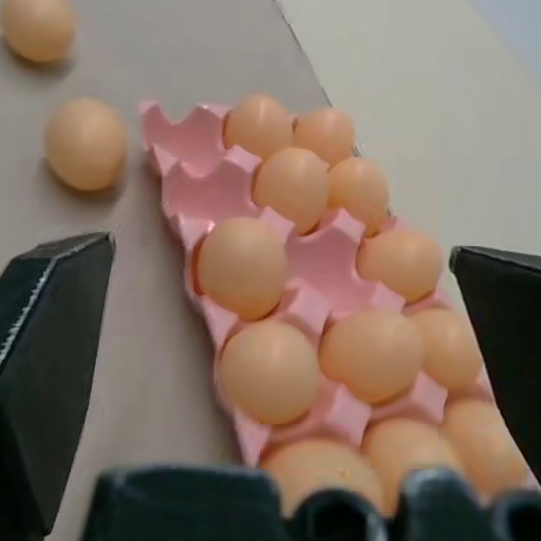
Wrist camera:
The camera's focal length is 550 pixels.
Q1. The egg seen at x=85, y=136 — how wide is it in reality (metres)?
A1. 0.04 metres

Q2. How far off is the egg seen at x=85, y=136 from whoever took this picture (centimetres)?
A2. 25 centimetres

